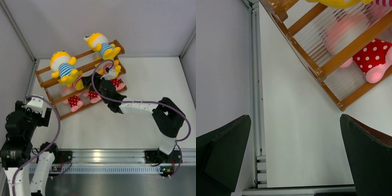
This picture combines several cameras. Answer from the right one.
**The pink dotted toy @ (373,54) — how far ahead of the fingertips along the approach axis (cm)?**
21.4 centimeters.

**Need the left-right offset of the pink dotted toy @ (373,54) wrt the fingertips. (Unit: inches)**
Right: 6.7 inches.

